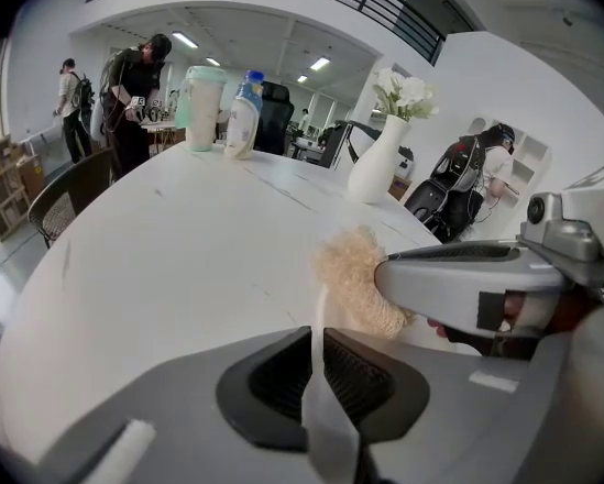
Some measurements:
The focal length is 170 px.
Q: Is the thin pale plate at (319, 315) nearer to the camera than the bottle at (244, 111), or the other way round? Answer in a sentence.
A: Between the bottle at (244, 111) and the thin pale plate at (319, 315), the one closer to the camera is the thin pale plate.
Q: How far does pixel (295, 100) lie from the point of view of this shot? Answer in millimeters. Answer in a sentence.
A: Pixel (295, 100) sits 4379 mm from the camera.
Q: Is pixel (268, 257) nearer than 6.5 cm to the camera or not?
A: Nope.
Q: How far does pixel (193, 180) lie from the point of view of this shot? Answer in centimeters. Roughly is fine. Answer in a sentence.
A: Pixel (193, 180) is at a depth of 24 cm.
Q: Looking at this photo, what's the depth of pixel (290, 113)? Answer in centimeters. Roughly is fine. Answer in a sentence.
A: The camera is separated from pixel (290, 113) by 149 cm.
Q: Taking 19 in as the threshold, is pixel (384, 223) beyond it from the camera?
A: Nope.
